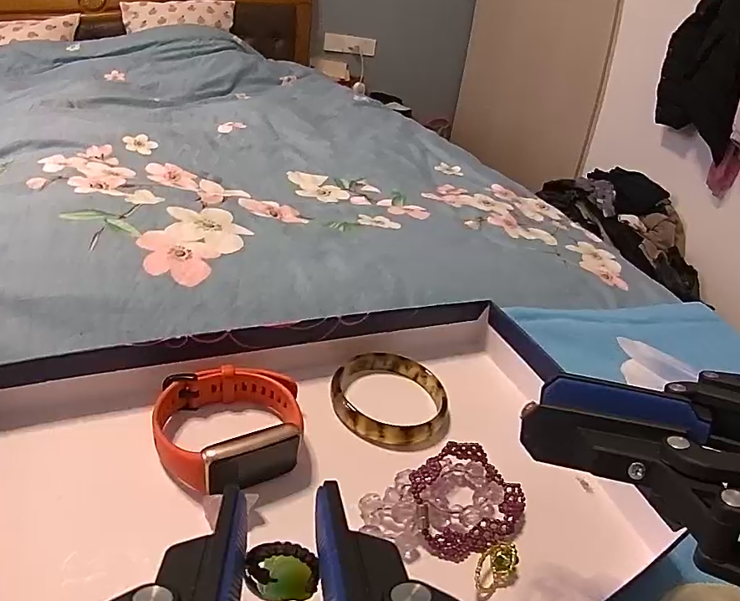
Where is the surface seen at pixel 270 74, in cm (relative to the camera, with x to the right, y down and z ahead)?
(-30.6, -77.7, 161.8)

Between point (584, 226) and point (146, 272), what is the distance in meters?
1.513

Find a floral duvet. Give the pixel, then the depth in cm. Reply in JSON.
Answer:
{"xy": [105, 223], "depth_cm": 45.3}

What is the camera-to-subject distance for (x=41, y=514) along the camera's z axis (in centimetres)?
16.1

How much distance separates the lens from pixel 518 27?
2.089 meters

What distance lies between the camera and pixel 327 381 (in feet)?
0.877

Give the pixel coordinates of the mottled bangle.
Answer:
(390, 400)

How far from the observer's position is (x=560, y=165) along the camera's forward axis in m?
2.027

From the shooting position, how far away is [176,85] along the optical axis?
1.344m

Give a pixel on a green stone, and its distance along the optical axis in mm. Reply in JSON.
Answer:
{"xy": [283, 572], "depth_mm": 120}

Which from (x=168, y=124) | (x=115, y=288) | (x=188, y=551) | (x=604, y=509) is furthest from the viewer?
(x=168, y=124)

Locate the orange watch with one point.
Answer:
(231, 436)

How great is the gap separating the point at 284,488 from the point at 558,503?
0.136 metres

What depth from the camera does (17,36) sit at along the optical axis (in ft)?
4.429

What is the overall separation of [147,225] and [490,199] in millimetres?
629

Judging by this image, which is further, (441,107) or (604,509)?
(441,107)

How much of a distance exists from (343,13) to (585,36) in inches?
41.81

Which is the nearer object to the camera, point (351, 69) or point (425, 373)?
point (425, 373)

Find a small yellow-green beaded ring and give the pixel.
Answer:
[496, 566]

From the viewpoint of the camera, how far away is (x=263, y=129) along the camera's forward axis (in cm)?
104.2

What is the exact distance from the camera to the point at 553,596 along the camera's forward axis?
184 millimetres

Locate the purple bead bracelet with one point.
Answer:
(469, 511)

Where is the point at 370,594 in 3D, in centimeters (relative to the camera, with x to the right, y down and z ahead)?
(0.2, 5.1, 8.0)
